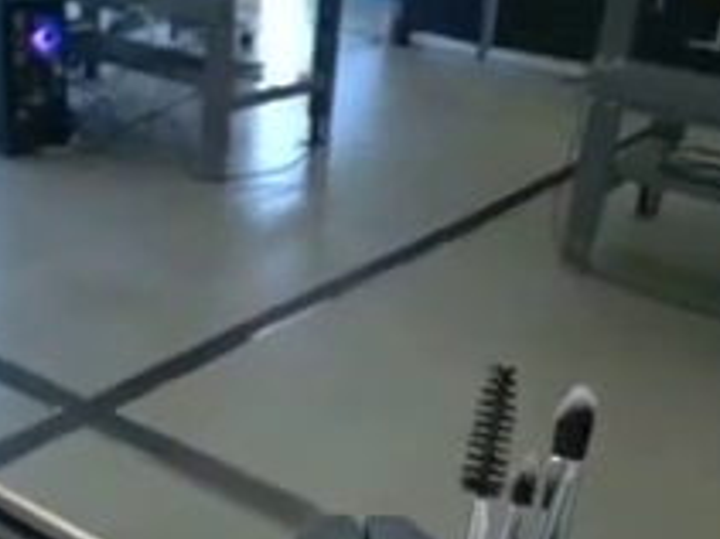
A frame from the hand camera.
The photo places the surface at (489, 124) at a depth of 433 centimeters.
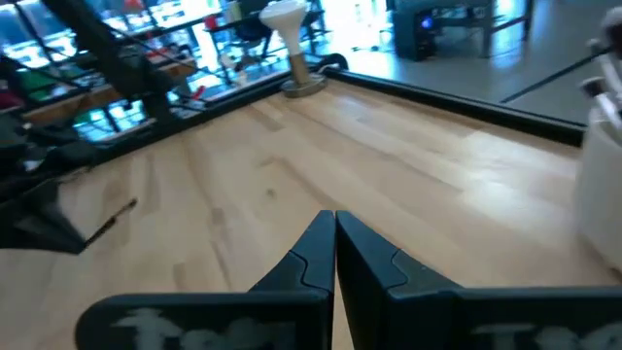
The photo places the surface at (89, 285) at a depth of 32 centimeters.
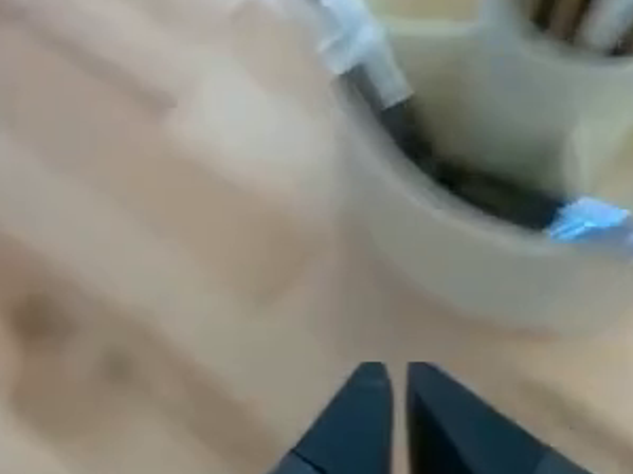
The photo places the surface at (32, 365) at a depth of 27 centimeters.
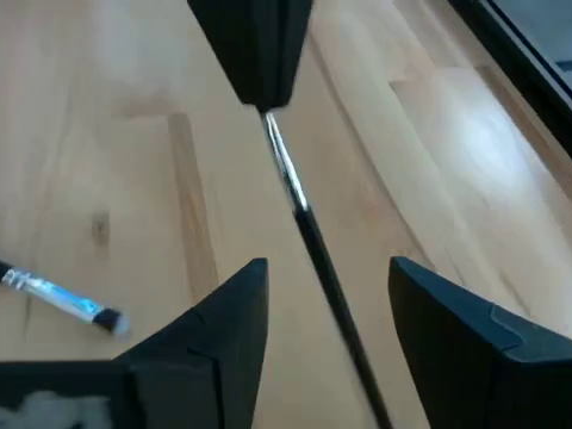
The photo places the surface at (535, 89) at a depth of 26 centimeters.
